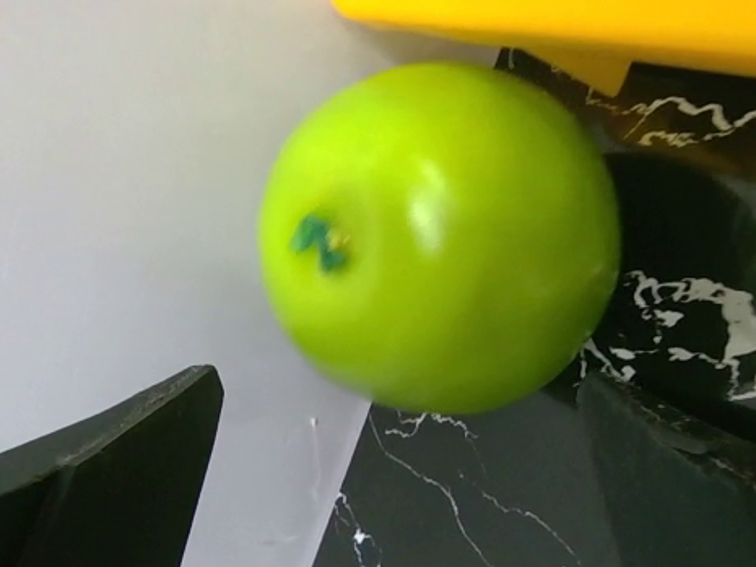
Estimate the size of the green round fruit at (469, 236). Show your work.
Physical span ≈ 7.7 cm
Edges: (261, 248), (618, 228)
Apparent span = sqrt((618 - 261)^2 + (248 - 228)^2) = 358 px
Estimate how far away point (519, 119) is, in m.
0.12
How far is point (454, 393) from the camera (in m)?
0.13
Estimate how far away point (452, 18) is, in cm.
11.8
